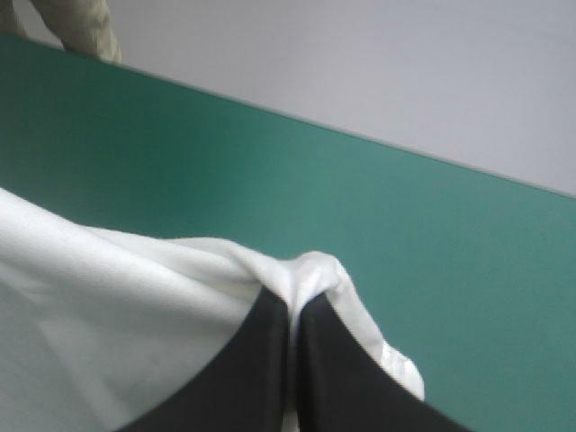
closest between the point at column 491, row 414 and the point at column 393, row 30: point at column 491, row 414
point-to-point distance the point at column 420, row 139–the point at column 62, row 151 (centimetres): 107.3
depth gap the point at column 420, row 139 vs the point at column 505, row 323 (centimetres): 89.8
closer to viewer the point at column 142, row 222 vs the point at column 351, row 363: point at column 351, row 363
